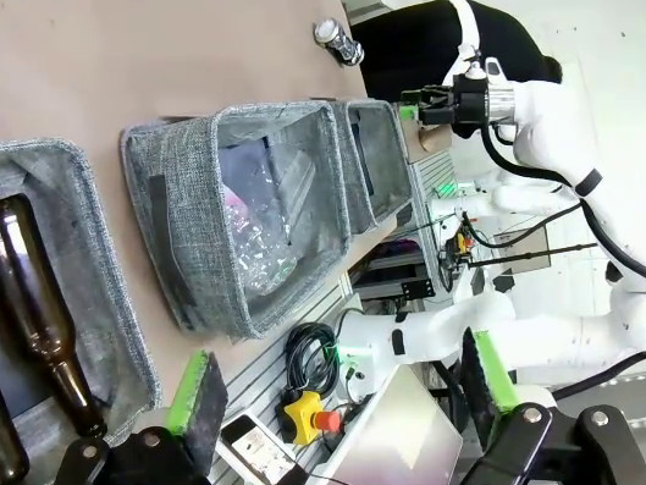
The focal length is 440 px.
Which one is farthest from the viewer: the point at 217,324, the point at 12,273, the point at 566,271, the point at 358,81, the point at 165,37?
the point at 566,271

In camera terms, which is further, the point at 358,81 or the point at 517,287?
the point at 517,287

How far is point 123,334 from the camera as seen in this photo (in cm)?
31.2

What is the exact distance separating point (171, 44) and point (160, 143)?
18.4cm

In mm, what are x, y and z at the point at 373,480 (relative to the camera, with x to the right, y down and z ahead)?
(112, 533, 892)

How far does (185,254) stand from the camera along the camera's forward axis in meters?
0.390

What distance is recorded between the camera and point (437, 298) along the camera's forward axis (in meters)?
2.134

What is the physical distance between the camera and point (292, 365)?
32.51 inches

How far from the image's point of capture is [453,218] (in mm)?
2040

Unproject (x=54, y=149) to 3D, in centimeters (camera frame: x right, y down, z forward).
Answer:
(-19.0, -6.5, 26.9)

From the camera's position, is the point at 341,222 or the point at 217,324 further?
the point at 341,222

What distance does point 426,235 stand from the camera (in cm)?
201.1

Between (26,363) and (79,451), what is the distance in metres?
0.257

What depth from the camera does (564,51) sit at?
287.9cm

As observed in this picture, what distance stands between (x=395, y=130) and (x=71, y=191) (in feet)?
2.503

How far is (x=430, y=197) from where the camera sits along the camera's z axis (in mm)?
2123

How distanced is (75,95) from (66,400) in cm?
27.0

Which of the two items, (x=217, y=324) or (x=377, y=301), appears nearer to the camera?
(x=217, y=324)

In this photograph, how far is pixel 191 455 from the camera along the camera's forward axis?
0.102 metres

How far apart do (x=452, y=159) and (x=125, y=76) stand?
2.995 meters

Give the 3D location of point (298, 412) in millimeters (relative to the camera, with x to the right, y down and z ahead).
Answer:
(-44, 307, 763)

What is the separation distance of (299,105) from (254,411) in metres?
0.512

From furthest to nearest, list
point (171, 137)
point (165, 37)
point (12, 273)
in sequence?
point (165, 37), point (171, 137), point (12, 273)
